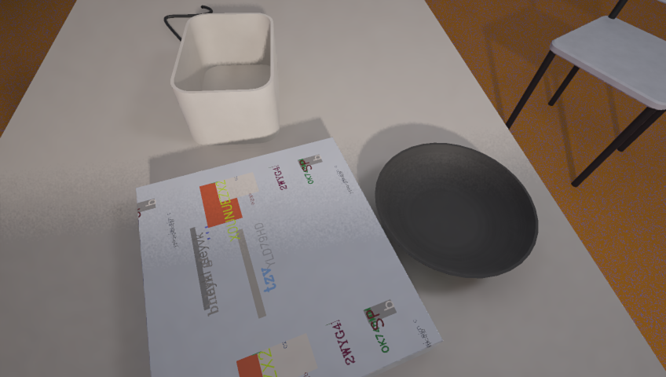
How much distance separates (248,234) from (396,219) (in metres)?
0.169

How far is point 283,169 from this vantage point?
0.401 m

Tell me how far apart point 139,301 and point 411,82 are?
0.497 metres

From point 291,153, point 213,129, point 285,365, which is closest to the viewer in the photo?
point 285,365

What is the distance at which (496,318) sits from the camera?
35.1cm

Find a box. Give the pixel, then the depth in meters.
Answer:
(274, 273), 0.326 meters

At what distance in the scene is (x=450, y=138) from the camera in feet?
1.647

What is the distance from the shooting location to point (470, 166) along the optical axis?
1.445 feet

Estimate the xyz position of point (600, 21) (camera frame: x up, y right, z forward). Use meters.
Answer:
(0.683, 1.094, 1.404)

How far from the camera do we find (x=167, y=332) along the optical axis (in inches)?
11.48

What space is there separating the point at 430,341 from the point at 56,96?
0.618m

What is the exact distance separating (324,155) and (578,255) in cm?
31.8

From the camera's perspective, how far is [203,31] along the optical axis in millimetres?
525

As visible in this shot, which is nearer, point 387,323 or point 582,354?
point 387,323

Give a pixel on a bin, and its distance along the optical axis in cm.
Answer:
(228, 67), 57.7 cm

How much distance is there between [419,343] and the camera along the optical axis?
294 millimetres

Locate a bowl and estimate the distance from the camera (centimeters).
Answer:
(456,210), 42.3 centimeters

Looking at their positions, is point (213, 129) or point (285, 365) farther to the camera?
point (213, 129)

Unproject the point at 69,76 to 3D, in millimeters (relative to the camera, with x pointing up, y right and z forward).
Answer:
(180, -423, 551)

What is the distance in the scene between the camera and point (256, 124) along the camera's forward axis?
0.453 m
